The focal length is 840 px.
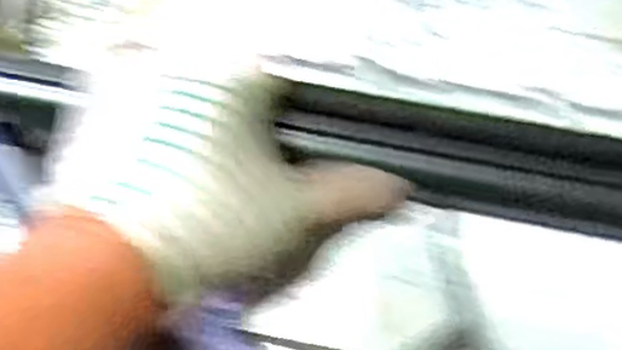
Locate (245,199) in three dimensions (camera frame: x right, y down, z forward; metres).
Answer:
(-0.027, 0.010, 0.347)

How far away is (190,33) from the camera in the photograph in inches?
20.68

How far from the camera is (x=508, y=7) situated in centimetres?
51.2

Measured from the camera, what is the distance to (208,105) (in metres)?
0.351

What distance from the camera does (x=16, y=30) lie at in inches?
20.81

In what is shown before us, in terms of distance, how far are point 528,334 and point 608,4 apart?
19.6 cm

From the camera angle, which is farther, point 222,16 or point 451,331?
point 222,16

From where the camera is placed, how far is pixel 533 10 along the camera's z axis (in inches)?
19.85

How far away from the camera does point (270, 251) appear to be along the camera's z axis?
35.6 centimetres

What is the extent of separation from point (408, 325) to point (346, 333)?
0.031m

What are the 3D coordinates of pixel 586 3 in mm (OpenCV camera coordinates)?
(161, -101, 490)

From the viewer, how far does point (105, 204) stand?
329mm

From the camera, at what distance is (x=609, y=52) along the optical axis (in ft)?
1.485

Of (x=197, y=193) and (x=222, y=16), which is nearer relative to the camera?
(x=197, y=193)

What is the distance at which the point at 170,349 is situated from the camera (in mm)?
465

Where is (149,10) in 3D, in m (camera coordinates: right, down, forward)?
(-0.105, -0.107, 0.535)

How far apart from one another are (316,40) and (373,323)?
0.577 ft

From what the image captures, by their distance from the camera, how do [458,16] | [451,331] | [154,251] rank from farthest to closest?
[458,16] → [451,331] → [154,251]

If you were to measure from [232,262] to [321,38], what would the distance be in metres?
0.206

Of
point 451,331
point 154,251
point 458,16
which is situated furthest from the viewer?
point 458,16

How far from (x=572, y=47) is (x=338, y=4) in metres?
0.146

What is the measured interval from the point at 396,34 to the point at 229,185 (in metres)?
0.209

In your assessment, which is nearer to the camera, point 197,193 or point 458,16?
point 197,193
